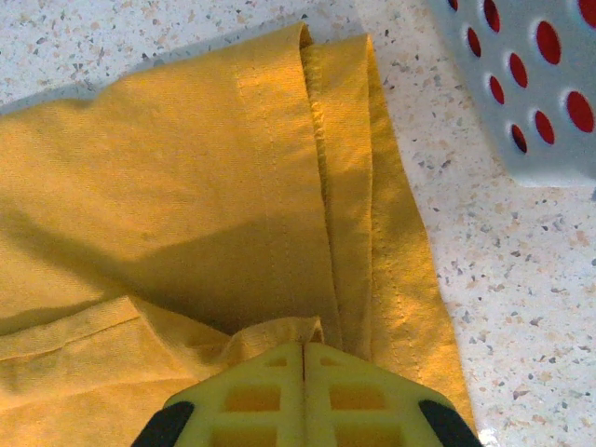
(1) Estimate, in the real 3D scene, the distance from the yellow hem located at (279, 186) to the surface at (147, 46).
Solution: 7.8 centimeters
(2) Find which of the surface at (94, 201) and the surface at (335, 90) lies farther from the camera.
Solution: The surface at (94, 201)
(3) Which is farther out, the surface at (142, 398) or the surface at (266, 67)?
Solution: The surface at (142, 398)
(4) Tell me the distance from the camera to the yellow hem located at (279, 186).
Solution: 12.9 centimeters
